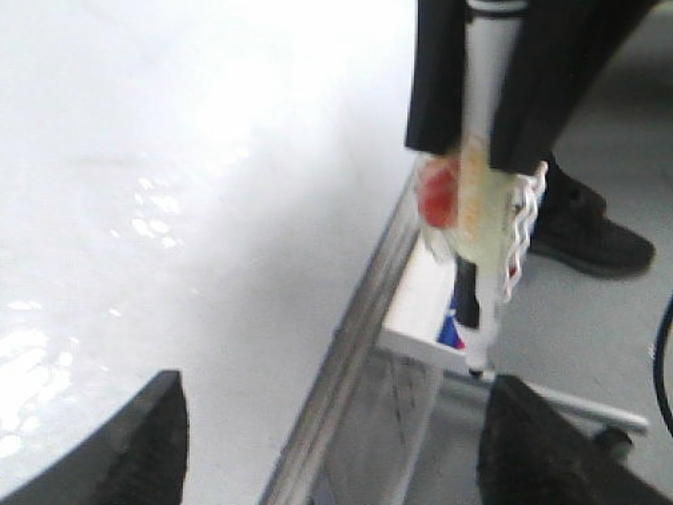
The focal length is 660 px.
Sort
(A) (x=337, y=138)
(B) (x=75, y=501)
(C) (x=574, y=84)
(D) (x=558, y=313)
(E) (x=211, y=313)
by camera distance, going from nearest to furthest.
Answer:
(B) (x=75, y=501) < (C) (x=574, y=84) < (E) (x=211, y=313) < (A) (x=337, y=138) < (D) (x=558, y=313)

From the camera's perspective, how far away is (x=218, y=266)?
0.297 m

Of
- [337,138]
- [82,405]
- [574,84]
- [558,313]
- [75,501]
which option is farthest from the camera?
[558,313]

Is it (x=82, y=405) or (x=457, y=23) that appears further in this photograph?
(x=82, y=405)

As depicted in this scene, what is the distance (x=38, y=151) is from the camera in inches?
10.44

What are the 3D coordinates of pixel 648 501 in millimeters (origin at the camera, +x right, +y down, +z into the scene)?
(36, 29, 77)

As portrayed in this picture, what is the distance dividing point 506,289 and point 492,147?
1.77 inches

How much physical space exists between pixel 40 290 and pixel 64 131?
0.067 meters

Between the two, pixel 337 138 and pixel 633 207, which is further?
pixel 633 207

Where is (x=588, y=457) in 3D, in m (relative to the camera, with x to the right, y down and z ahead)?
(0.033, 0.026, 0.087)

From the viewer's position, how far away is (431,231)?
19.4 cm

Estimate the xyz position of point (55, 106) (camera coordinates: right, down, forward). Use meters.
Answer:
(-0.117, -0.061, 0.273)

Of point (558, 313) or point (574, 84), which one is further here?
point (558, 313)

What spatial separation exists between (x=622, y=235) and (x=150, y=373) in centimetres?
128.7

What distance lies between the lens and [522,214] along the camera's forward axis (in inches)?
6.93

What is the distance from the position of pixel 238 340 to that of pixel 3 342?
0.308 ft

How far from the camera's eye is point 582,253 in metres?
1.359

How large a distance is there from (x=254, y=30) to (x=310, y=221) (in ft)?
0.345

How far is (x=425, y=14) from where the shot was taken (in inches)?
6.18

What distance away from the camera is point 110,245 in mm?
272

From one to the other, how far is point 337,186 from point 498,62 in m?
0.197

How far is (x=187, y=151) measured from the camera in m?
0.302

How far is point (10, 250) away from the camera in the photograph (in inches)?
9.86
